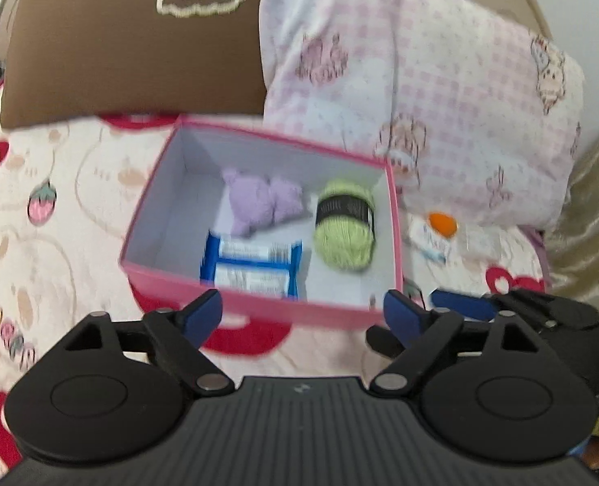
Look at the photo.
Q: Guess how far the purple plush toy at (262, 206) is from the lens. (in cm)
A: 40.2 cm
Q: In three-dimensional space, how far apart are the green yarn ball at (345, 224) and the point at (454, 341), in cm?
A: 29.7 cm
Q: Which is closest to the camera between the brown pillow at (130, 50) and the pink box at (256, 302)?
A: the pink box
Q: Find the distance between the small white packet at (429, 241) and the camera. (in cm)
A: 46.0 cm
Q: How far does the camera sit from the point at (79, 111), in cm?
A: 41.3 cm
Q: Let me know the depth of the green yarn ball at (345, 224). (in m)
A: 0.373 m
